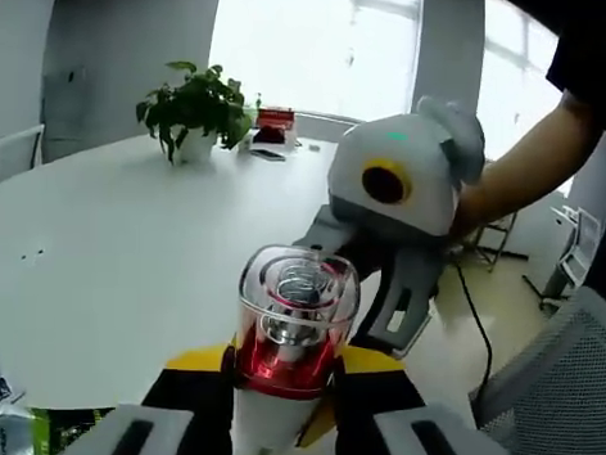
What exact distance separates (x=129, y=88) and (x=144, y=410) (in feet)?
9.57

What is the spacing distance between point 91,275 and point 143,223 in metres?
0.17

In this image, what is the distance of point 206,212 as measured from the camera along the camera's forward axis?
0.50 meters

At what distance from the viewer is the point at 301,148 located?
1356 mm

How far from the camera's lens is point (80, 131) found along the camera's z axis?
2.13 metres

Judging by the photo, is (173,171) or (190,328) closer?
(190,328)

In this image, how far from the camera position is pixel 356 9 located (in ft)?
5.72

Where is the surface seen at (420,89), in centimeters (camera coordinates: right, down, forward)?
(102.5, -117.0, 195.5)

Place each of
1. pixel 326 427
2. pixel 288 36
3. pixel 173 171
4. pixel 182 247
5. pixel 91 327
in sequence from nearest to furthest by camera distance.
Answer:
pixel 326 427 → pixel 91 327 → pixel 182 247 → pixel 173 171 → pixel 288 36

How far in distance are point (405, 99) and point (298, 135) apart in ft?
3.30

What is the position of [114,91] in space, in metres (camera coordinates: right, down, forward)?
(-1.880, -1.377, 1.999)

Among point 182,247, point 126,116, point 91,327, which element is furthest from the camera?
point 126,116

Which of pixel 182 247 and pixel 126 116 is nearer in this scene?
pixel 182 247

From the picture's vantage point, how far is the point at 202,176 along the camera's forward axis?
2.294ft

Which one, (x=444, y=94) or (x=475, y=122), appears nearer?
(x=475, y=122)

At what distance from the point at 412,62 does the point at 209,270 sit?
7.986ft

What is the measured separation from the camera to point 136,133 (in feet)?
7.19

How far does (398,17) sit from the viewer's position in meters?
1.74

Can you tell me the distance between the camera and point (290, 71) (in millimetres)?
2023

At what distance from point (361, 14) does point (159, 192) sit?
7.487ft

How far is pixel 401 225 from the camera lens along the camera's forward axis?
143 mm

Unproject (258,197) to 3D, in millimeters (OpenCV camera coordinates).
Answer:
(-102, -70, 621)

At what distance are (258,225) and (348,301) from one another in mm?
413
